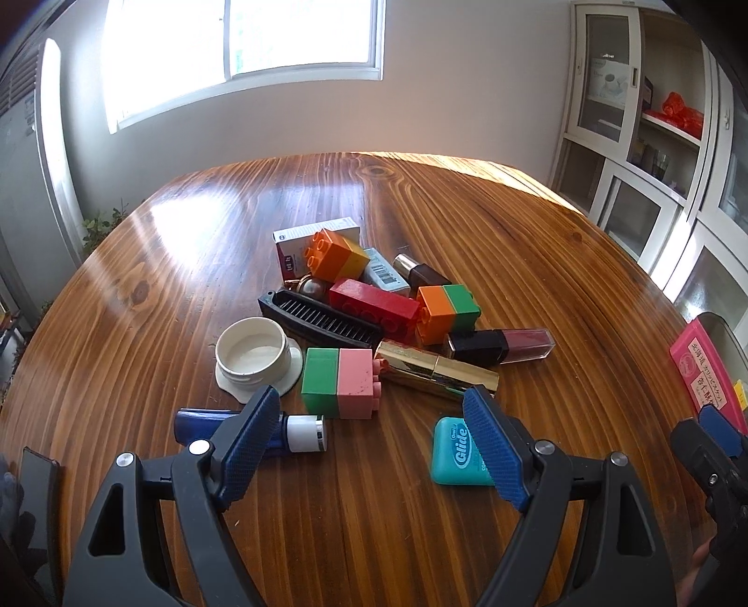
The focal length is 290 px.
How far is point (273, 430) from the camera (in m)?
0.101
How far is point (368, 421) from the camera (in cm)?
16.7
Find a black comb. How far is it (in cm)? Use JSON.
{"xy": [328, 327], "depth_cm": 20.3}
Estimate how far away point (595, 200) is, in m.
0.949
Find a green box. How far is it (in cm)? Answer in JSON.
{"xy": [320, 367], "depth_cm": 15.7}
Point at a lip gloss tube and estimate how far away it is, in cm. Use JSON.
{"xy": [484, 349], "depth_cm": 18.3}
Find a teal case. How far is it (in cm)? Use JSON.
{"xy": [456, 458], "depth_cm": 13.3}
